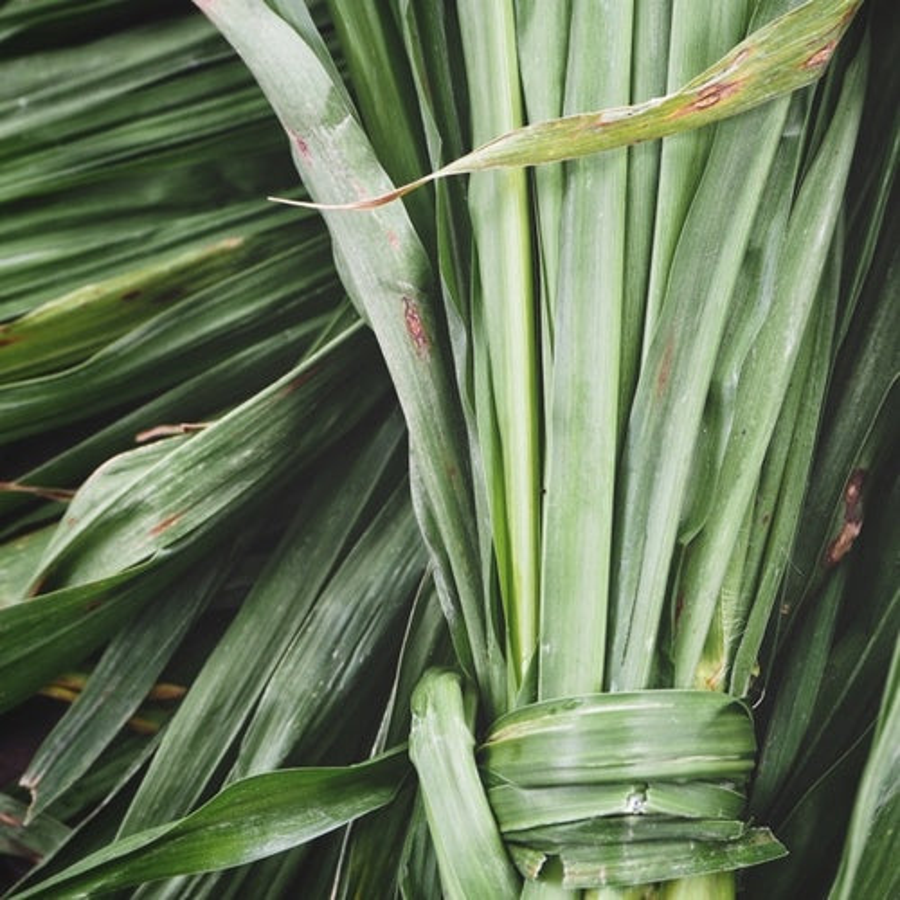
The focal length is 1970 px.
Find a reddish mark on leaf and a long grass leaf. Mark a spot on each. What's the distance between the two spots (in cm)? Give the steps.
Reddish mark on leaf: pixel (848, 521), depth ≈ 64.7 cm
Long grass leaf: pixel (767, 373), depth ≈ 61.1 cm
Gap across the image ≈ 5.7 cm
Depth gap = 64.7 − 61.1 = 3.6 cm
Total distance = √(gap across the image² + depth gap²) = √(5.7² + 3.6²) = 6.7 cm
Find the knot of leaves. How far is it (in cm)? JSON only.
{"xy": [620, 787], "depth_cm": 58.0}
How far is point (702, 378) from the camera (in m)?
0.599
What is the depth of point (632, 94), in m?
0.620
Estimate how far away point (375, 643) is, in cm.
70.8
